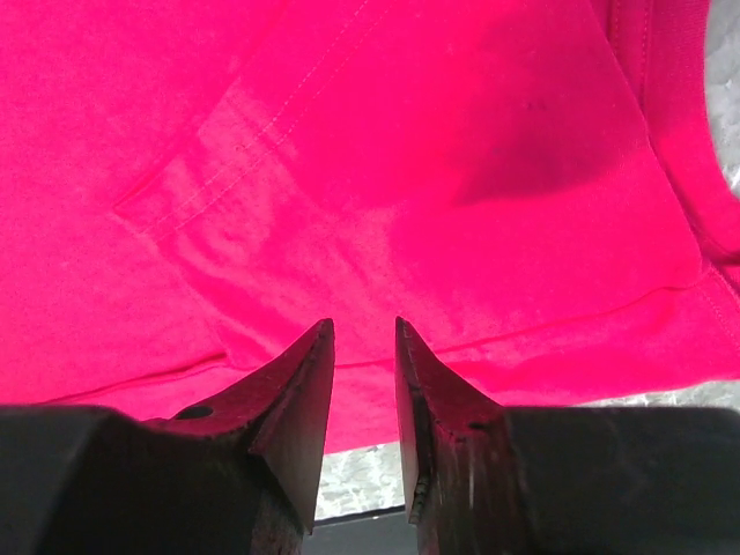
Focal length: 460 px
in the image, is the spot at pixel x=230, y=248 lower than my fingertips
no
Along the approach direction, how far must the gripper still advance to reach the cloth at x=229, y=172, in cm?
6.3 centimeters
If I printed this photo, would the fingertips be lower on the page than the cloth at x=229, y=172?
yes
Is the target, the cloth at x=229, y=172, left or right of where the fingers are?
left
